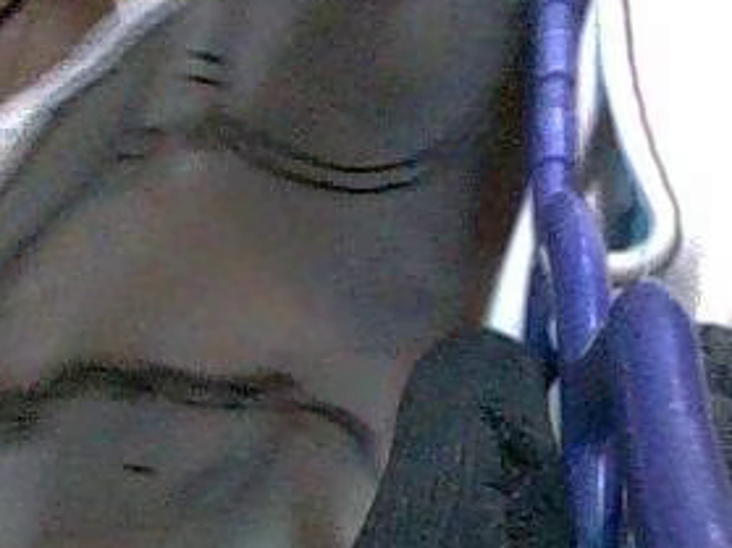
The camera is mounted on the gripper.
Q: Compare the spot at (583,51) with the spot at (497,444): which one is closer to the camera? Tell me briefly.
A: The spot at (497,444), it seems.
Q: Of the spot at (591,156) and the spot at (636,331), which has the smaller depth? Tell me briefly.
A: The spot at (636,331) is nearer the lens.
Q: The spot at (565,454): less than 5 in from camera? Return a boolean.
A: true
Q: Estimate how far from the lens the spot at (620,103) is. Use inches. Round it. Tell me briefly.
A: 4 in from the camera.
Q: Tell me if the spot at (575,156) is beyond 2 in from the camera. Return a boolean.
A: true
